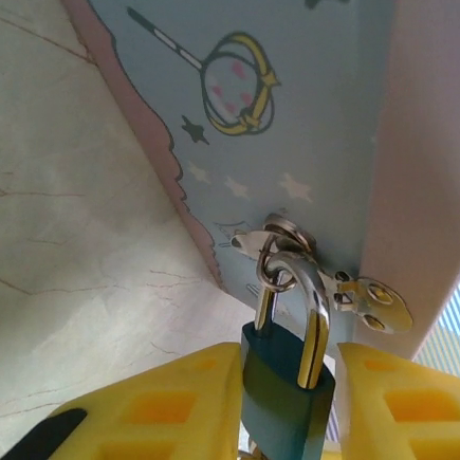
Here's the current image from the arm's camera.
Prompt: Were the wrist camera rolled upside down about its lens axis, would the hasp at (x=371, y=302) show up to the left or right of the padlock at (x=279, y=370)?
Response: Left

Prompt: From the camera's viewpoint, should the padlock at (x=279, y=370) be moved right or left to close the sideways gap to the hasp at (x=371, y=302)?
Response: Right

